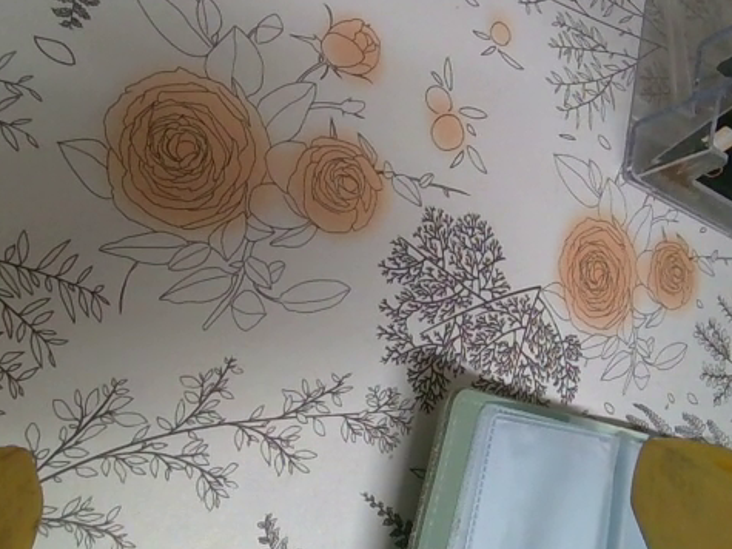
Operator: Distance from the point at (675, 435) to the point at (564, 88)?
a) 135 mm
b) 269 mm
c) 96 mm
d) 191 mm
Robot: a)
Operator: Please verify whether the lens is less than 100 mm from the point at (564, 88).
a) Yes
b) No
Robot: b)
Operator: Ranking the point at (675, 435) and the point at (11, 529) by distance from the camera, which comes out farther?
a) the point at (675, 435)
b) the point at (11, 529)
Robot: a)
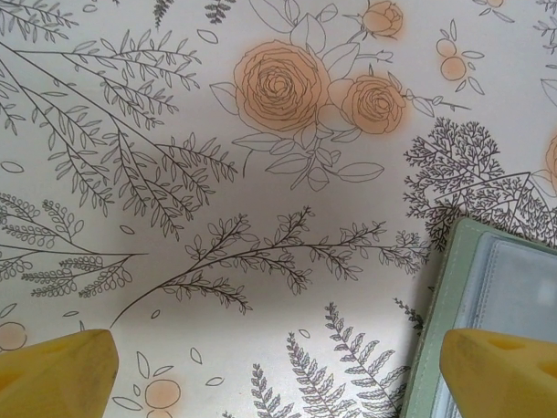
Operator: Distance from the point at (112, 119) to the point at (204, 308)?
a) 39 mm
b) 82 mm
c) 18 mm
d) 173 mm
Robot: b)
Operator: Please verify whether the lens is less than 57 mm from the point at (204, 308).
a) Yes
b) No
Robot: b)
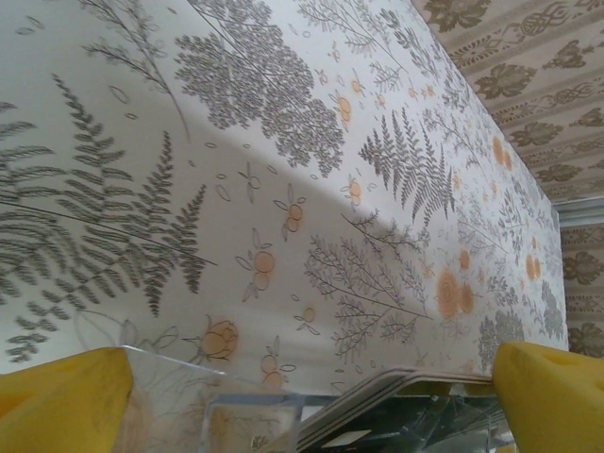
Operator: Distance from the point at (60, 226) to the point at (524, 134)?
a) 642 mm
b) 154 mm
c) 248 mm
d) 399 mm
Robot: a)
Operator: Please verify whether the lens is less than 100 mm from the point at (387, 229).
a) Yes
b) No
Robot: b)
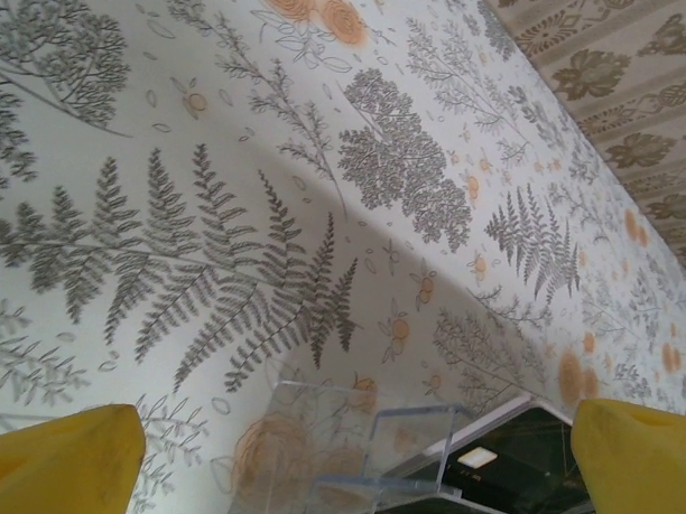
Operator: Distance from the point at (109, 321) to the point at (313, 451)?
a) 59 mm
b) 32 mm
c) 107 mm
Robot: c)
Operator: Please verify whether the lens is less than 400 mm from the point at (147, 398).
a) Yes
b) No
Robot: a)
